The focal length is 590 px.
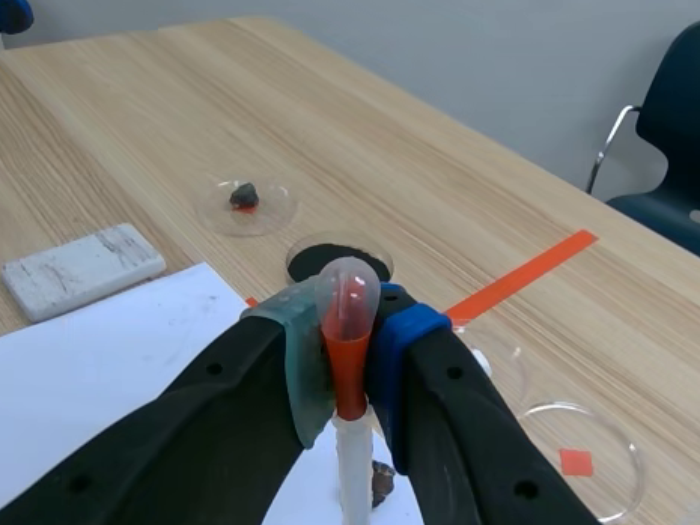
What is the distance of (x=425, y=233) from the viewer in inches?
21.76

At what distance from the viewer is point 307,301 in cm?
11.2

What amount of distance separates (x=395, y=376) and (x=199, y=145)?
1.913 ft

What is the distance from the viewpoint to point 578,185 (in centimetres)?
131.2

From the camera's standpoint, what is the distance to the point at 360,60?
1.320 m

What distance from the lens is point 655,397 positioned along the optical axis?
1.361ft

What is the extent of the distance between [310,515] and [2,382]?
21.8 centimetres

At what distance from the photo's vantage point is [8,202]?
54.2cm

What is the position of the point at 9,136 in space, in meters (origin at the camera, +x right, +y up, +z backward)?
(-0.339, 0.126, -0.627)

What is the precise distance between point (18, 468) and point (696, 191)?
3.975ft

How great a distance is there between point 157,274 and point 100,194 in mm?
129

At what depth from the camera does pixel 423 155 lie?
0.666 meters

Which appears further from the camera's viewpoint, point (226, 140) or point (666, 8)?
point (666, 8)

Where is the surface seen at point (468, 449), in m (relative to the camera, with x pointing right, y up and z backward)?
(0.015, -0.023, -0.070)

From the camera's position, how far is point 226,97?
73.4 centimetres

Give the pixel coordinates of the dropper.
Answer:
[356,492]

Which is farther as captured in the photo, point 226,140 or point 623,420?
point 226,140

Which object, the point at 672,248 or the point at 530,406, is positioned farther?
the point at 672,248
